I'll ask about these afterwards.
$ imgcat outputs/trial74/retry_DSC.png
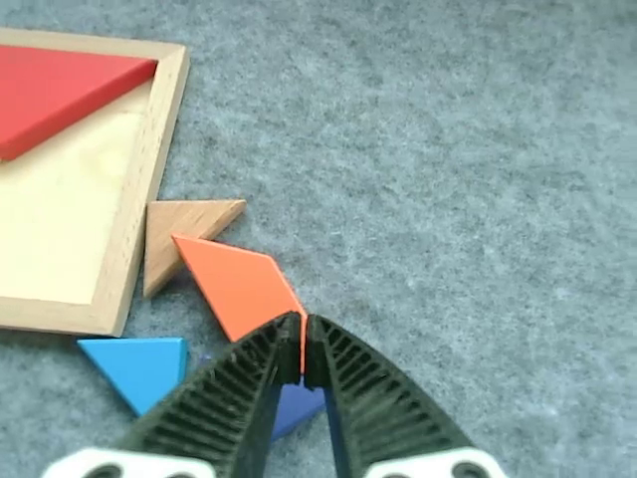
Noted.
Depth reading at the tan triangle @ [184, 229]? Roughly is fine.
6 inches or so.

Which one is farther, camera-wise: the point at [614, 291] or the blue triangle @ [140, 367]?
The point at [614, 291] sits farther back.

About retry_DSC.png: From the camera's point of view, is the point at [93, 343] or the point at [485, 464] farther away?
The point at [93, 343] sits farther back.

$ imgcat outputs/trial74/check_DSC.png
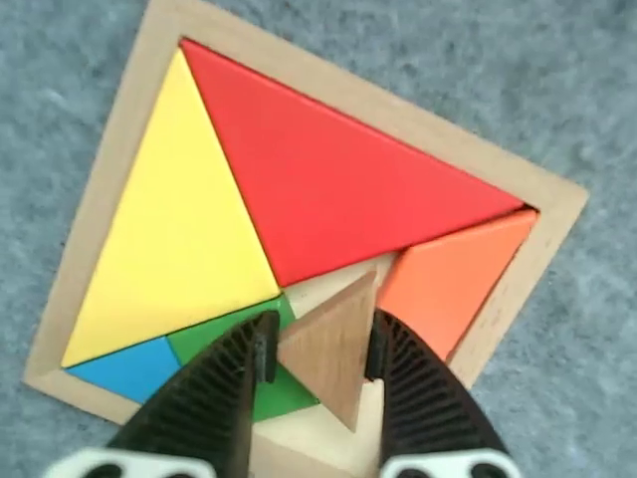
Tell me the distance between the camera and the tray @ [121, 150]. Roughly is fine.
About 5 inches.

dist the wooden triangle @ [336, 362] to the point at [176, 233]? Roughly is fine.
Looks like 2 inches.

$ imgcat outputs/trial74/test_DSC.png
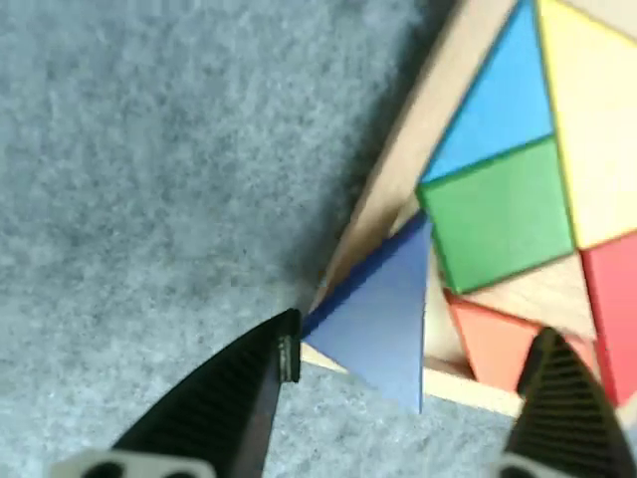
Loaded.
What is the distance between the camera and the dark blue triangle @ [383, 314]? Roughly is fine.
Somewhere near 5 inches.

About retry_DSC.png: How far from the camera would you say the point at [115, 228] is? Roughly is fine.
It's roughly 6 inches from the lens.

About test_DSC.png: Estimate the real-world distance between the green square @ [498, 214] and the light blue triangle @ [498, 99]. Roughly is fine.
About 1 inch apart.

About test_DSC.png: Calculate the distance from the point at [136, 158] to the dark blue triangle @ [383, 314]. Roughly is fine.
About 3 inches, straight-line.

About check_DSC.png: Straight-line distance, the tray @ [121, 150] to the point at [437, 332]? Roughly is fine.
I get 4 inches.

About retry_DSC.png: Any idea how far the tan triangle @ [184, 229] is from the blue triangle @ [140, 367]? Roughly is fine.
Close to 2 inches.

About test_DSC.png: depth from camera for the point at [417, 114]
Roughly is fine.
It's 4 inches away.

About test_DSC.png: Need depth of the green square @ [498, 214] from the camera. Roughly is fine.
That's 5 inches.

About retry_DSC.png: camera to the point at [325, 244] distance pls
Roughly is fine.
Looks like 7 inches.

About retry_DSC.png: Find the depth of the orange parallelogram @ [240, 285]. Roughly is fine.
About 6 inches.

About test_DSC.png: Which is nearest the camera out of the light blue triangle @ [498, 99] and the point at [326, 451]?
Closer: the light blue triangle @ [498, 99]

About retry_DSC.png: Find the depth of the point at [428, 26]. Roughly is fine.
I'd estimate 8 inches.

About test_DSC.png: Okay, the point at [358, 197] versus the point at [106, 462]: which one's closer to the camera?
The point at [106, 462] sits closer.

